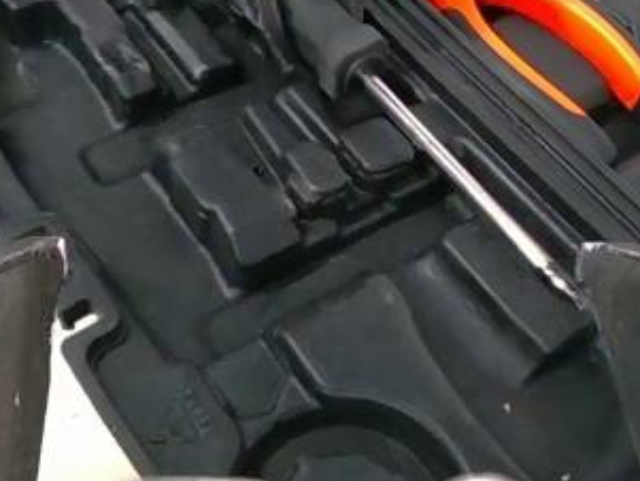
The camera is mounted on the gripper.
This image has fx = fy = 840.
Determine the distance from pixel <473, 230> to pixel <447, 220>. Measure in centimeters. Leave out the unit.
0.8
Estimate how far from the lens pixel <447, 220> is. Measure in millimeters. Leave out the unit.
245
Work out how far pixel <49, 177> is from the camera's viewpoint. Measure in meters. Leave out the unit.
0.249
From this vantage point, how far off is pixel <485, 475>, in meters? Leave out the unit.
0.197
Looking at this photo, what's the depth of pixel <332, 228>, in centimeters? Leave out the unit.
24.0
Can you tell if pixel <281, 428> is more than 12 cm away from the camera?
yep
